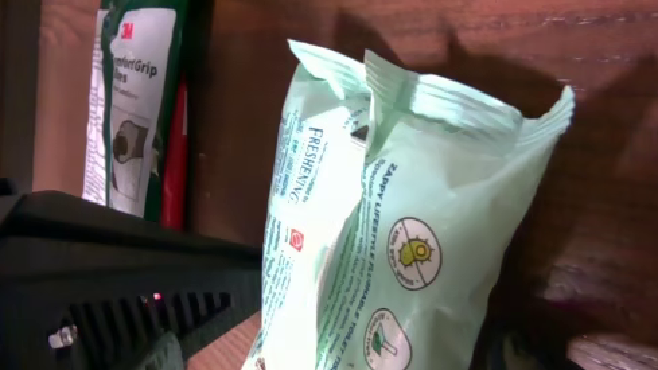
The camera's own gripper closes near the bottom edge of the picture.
### wrist view, fingers at the packet at pixel column 386, row 242, up or down?
Options: up | down
up

### Left/right offset of the packet at pixel column 386, row 242 with respect to the end effector in inches?
0.5 in to the right

